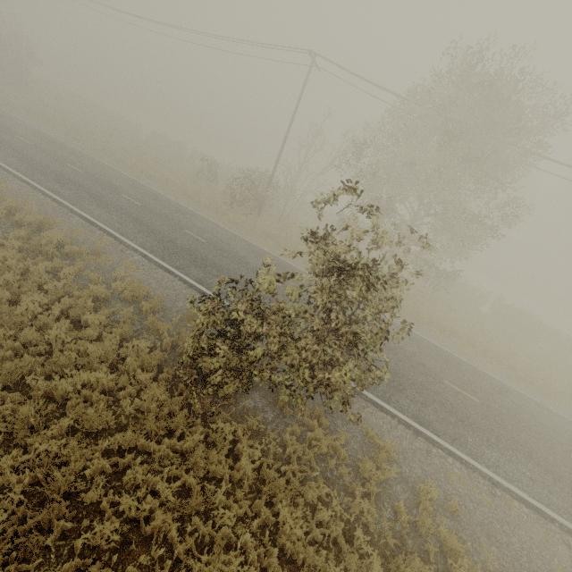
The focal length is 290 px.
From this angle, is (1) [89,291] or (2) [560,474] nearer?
(1) [89,291]

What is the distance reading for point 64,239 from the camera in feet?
37.0

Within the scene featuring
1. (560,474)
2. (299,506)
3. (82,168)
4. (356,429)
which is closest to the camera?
(299,506)

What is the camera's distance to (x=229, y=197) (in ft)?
74.6

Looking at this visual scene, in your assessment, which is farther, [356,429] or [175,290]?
[175,290]

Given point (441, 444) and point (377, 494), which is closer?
point (377, 494)

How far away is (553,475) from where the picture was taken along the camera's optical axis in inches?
383

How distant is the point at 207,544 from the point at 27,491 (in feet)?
10.9

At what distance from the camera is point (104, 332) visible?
27.2 feet

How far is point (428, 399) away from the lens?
10.9 metres

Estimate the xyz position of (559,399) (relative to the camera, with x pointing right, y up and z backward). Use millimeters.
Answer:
(14472, -6020, -15109)

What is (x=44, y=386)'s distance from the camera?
6.37 m

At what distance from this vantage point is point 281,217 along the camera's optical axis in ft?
90.7

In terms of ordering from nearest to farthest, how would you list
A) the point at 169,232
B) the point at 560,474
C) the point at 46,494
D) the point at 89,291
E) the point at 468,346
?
the point at 46,494
the point at 89,291
the point at 560,474
the point at 169,232
the point at 468,346

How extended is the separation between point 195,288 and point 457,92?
1866 cm

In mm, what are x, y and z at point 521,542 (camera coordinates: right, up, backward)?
(6144, -6680, -7461)

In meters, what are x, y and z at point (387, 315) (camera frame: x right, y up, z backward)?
(6.00, -1.72, -16.92)

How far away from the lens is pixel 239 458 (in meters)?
6.88

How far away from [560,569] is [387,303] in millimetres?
8078

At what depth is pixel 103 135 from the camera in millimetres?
29312

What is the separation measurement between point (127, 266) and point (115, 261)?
539mm
